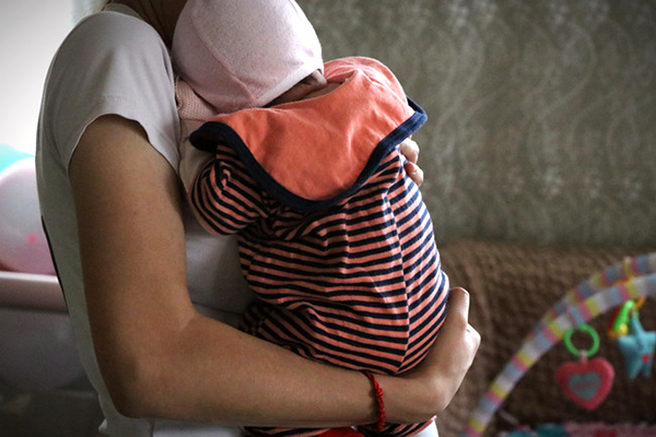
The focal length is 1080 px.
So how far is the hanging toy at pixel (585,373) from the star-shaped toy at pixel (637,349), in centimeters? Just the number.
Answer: 8
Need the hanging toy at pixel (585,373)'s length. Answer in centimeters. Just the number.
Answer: 11
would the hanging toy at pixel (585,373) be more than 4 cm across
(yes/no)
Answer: Yes
